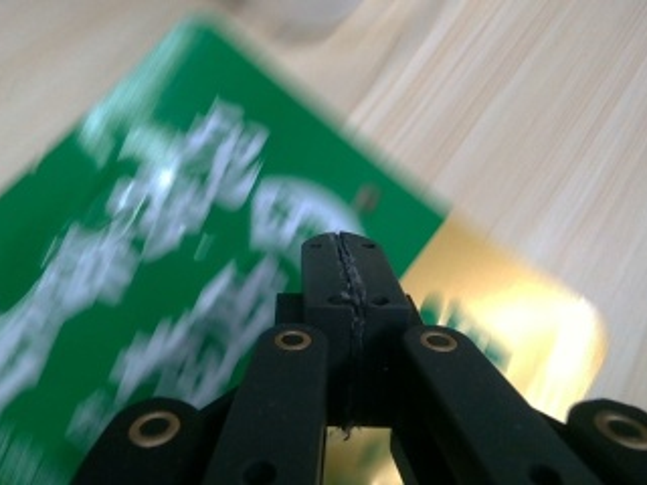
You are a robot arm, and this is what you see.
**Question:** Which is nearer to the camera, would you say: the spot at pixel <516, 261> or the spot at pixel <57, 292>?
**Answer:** spot at pixel <57, 292>

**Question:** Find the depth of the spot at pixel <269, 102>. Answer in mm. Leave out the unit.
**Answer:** 156

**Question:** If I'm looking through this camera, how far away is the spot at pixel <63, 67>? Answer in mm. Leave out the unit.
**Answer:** 148

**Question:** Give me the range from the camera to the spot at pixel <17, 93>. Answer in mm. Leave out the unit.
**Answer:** 141

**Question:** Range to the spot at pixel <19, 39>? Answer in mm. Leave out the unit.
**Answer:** 149

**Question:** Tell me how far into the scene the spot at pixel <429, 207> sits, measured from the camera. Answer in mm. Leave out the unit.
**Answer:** 151

